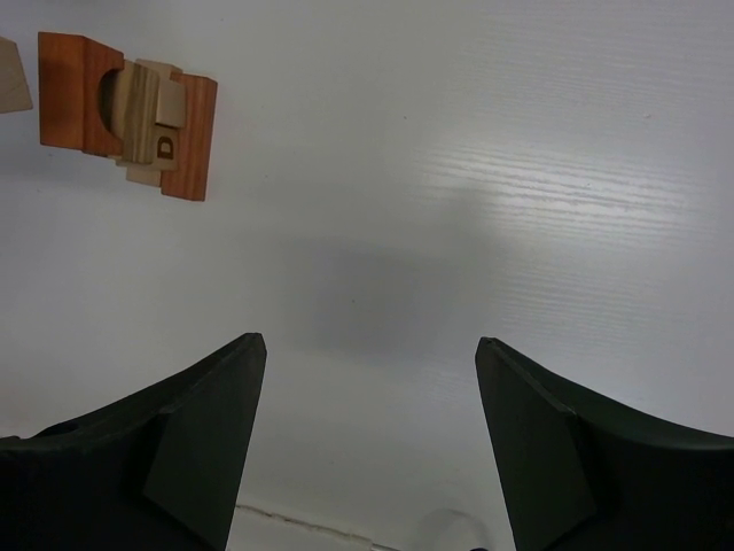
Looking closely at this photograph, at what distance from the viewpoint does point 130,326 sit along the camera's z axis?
38.4 centimetres

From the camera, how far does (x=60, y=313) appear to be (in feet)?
1.300

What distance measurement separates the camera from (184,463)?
8.6 centimetres

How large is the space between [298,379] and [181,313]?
11.2 centimetres

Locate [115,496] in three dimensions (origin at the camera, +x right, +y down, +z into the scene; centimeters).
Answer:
(-3.7, 3.1, 6.4)

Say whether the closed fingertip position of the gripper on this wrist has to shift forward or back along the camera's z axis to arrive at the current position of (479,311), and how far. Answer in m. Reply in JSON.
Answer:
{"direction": "forward", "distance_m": 0.173}

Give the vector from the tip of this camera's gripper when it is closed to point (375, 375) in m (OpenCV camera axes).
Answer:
(0.003, 0.051, 0.198)

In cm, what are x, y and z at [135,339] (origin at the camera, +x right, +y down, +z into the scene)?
(-20.6, 5.0, 38.5)

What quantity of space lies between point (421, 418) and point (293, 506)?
0.142m

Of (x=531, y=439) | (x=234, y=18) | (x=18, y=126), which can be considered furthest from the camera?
(x=18, y=126)

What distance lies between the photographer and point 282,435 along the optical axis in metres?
0.372

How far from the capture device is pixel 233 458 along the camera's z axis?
116 mm

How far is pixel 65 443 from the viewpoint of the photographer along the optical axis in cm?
6.1

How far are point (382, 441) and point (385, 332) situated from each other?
0.089m

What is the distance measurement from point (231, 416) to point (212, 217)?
0.266m

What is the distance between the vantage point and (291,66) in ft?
1.045

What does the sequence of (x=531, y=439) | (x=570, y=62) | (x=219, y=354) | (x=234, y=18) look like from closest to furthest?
1. (x=531, y=439)
2. (x=219, y=354)
3. (x=570, y=62)
4. (x=234, y=18)

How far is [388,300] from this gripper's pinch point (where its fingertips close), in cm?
18.6

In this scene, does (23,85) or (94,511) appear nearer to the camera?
(94,511)

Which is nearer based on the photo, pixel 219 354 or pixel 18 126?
pixel 219 354

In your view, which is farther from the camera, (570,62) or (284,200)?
(284,200)

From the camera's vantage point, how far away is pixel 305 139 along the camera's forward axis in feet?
1.068

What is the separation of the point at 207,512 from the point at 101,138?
0.240 metres

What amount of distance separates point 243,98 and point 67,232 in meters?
0.197

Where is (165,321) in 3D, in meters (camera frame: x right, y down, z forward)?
(-0.175, 0.034, 0.376)

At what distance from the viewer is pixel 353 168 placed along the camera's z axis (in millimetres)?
322

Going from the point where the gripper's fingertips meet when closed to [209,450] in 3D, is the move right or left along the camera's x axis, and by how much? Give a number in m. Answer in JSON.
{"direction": "left", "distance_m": 0.034}
